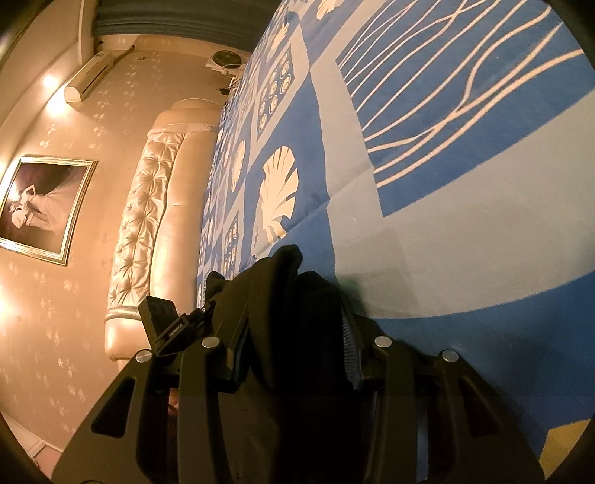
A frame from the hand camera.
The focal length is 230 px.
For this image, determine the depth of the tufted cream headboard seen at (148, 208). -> 44.9 inches
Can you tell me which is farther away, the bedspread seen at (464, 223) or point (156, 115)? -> point (156, 115)
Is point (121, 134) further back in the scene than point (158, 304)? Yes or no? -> yes
